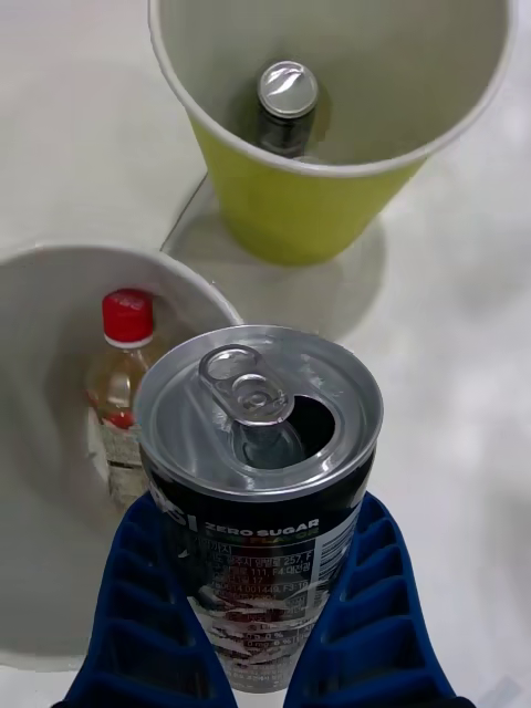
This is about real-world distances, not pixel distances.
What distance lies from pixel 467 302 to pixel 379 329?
0.099 m

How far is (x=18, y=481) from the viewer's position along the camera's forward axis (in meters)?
0.317

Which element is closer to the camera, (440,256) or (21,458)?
(21,458)

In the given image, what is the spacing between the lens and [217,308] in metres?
0.235

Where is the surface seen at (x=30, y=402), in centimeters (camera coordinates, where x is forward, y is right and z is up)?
(34.1, -18.4, -3.6)

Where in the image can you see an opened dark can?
[260,465]

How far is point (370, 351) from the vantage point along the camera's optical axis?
451mm

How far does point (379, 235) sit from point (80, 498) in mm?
398

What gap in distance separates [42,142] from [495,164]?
50.1 centimetres

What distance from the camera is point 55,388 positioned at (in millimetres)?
366

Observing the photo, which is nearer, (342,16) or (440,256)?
(342,16)

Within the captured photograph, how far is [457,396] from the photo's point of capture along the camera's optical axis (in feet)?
1.465

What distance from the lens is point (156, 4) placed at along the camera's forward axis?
0.787ft

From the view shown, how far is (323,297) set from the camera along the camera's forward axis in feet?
1.501

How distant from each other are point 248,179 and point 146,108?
0.287 meters

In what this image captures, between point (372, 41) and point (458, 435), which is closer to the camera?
point (372, 41)

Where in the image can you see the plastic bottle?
(121,376)

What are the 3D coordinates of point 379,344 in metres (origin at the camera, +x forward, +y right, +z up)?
(0.452, 0.121, 0.012)

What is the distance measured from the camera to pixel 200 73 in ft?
1.094
